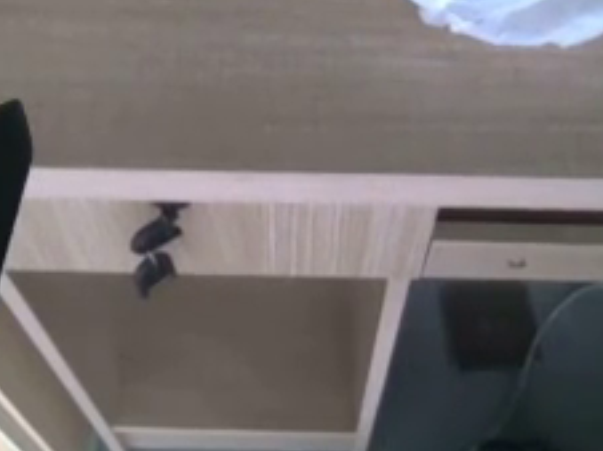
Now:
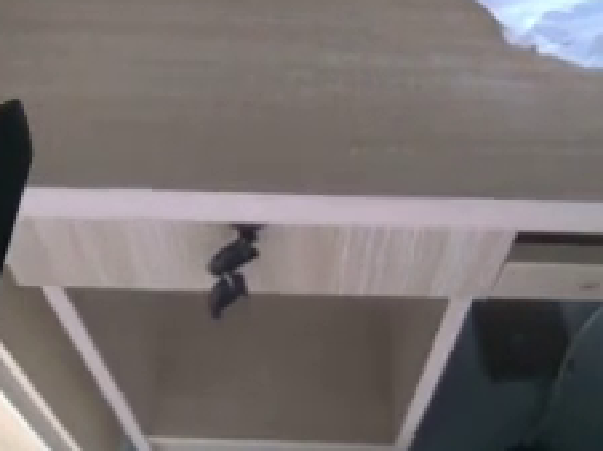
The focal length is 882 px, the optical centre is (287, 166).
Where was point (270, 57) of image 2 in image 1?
[192, 38]
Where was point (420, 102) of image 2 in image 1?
[337, 81]
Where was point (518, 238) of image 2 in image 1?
[441, 215]
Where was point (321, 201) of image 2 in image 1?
[235, 177]
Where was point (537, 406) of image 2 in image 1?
[503, 394]
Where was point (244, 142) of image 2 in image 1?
[162, 121]
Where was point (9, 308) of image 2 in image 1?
out of view
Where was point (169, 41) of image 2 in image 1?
[93, 24]
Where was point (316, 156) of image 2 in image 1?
[232, 134]
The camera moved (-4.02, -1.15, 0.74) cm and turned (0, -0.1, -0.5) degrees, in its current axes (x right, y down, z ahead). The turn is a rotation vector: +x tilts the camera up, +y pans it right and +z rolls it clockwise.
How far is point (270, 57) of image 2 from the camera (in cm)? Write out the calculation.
Match in image 1: (192, 38)
Lens distortion: small
With the camera's turn undone = (192, 38) rotated by (0, 0.1, 0.5) degrees = (195, 37)
Parallax in x = 195 - 270 = -75 px
Pixels from centre = 195 - 287 = -92 px
Depth = (focal length * move right - pixels from centre * move ahead) / parallax = (882 * (-4.02) - (-92) * 0.74) / (-75) = (-3545.64 - (-68.08)) / (-75) = -3477.56 / (-75) = 46.4 cm
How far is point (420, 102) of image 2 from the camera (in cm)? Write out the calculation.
Match in image 1: (337, 81)
Lens distortion: small
With the camera's turn undone = (337, 81) rotated by (0, 0.1, 0.5) degrees = (339, 81)
Parallax in x = 339 - 420 = -81 px
Pixels from centre = 339 - 287 = 52 px
Depth = (focal length * move right - pixels from centre * move ahead) / parallax = (882 * (-4.02) - 52 * 0.74) / (-81) = (-3545.64 - 38.48) / (-81) = -3584.12 / (-81) = 44.2 cm
